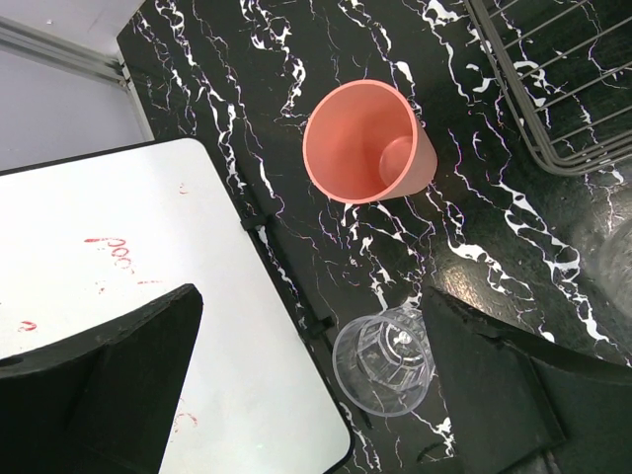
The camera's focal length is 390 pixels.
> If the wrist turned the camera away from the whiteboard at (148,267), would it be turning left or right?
right
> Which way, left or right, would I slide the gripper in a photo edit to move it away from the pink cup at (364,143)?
left
